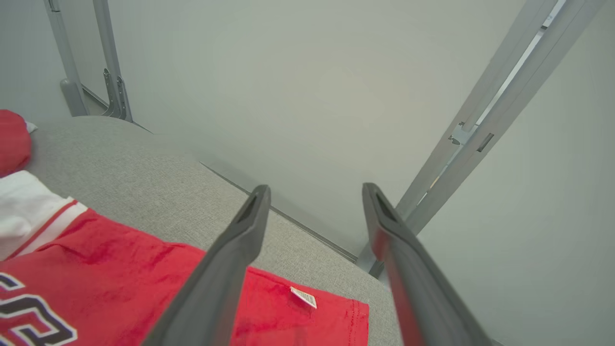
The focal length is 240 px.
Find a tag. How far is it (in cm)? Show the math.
Location: (306, 297)
Opposite edges: (291, 287), (316, 303)
Apparent span = sqrt((316 - 291)^2 + (303 - 287)^2) = 30 px
Actual span ≈ 3.1 cm
Depth = focal length * actual span / apparent span = 240 * 3.1 / 30 = 24.8 cm
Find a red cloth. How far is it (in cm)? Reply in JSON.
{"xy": [105, 275], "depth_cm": 19.6}
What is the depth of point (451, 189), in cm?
44.4
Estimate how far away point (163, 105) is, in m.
0.712
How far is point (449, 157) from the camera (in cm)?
42.0
